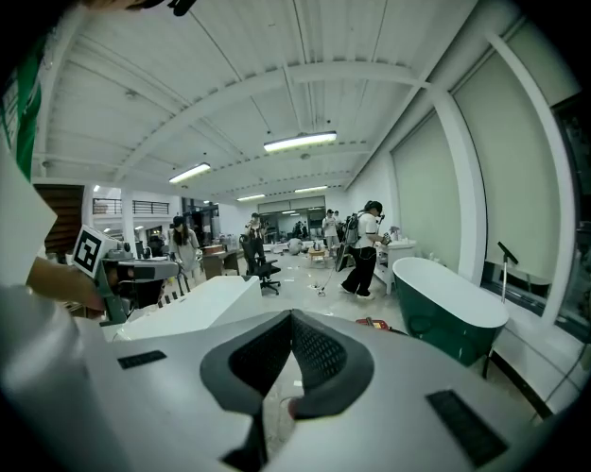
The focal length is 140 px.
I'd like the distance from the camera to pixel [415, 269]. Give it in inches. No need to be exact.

Pixel [415, 269] sits about 56 in away.

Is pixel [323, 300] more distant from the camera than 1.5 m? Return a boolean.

true

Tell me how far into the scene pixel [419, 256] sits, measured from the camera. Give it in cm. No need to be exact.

It's roughly 179 cm from the lens.

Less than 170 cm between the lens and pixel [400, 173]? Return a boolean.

false

